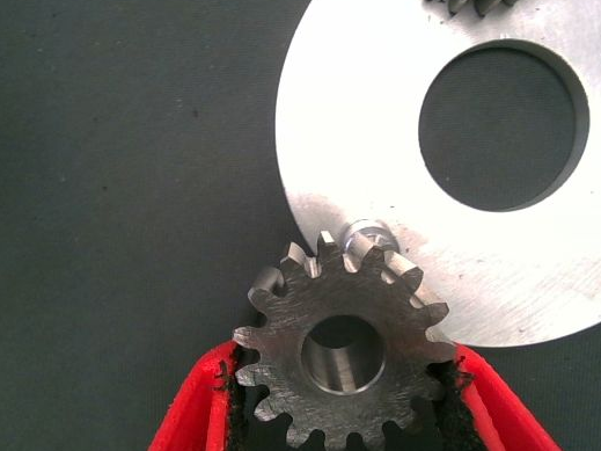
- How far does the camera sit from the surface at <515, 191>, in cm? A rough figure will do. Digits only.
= 14
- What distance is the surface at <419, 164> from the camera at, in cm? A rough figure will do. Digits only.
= 14
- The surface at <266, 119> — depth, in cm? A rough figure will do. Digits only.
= 14
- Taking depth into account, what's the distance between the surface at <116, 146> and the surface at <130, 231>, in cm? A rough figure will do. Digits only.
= 3
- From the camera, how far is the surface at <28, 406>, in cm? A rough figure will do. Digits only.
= 16
